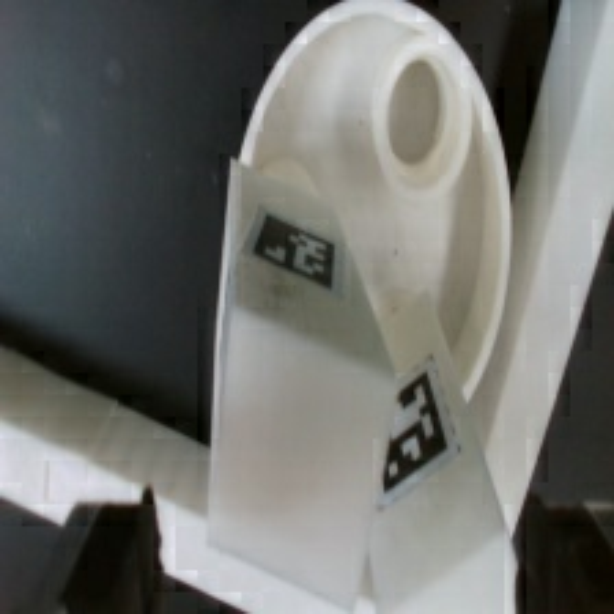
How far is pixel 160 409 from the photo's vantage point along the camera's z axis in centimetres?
20.8

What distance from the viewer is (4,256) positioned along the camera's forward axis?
195 millimetres

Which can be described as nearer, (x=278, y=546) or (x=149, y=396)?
(x=278, y=546)

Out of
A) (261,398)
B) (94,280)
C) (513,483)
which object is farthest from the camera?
(94,280)

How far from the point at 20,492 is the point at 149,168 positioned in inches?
3.65

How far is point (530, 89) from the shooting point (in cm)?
17.6

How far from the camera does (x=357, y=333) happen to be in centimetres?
9.5

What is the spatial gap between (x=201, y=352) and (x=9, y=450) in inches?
3.12

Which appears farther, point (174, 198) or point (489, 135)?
point (174, 198)

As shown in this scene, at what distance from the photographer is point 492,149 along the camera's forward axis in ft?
0.497

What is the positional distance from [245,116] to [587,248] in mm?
134

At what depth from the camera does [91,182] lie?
188 millimetres

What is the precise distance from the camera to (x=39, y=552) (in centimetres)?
22.4

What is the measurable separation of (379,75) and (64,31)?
0.419ft

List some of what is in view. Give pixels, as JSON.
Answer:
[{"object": "seat", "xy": [412, 206]}]

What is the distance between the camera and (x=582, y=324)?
19.4 cm

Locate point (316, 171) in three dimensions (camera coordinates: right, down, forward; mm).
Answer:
(2, -30, 175)

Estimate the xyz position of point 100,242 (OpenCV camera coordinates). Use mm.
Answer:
(-94, -15, 193)
